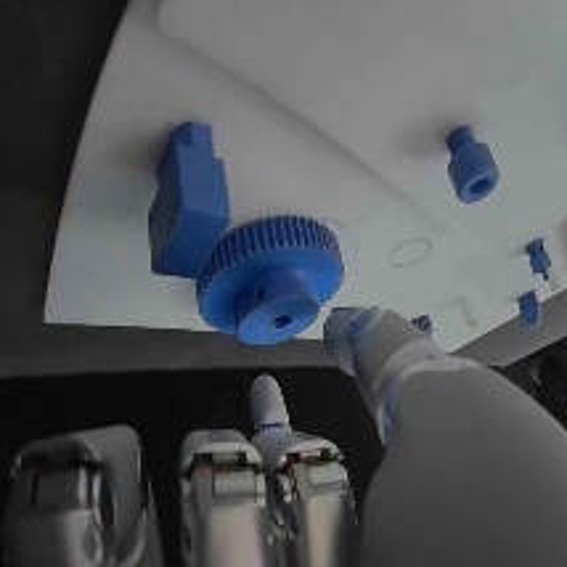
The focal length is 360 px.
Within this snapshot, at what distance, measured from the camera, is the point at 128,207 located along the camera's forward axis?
0.104 meters

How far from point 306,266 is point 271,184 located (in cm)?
3.2

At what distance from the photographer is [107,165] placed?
0.090 meters

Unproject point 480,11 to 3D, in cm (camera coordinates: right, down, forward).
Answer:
(3.5, -4.6, 5.9)

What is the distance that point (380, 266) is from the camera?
0.170 m

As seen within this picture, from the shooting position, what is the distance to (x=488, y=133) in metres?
0.090

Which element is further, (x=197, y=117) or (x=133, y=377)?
(x=133, y=377)

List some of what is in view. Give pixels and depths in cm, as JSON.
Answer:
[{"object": "blue block", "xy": [189, 194], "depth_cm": 7.7}, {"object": "gear", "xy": [268, 279], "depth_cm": 13.1}]

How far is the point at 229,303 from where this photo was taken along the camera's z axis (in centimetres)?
13.9

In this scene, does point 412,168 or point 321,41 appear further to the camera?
point 412,168

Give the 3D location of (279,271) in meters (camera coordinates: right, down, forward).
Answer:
(-0.001, -0.003, 0.131)

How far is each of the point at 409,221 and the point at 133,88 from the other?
0.358ft

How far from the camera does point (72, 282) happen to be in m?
0.119

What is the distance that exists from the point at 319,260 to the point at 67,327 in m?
0.113

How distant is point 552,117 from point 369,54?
0.207 ft

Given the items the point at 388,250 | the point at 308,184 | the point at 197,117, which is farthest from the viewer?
the point at 388,250

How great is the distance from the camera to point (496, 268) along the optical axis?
8.15 inches

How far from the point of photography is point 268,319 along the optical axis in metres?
0.143
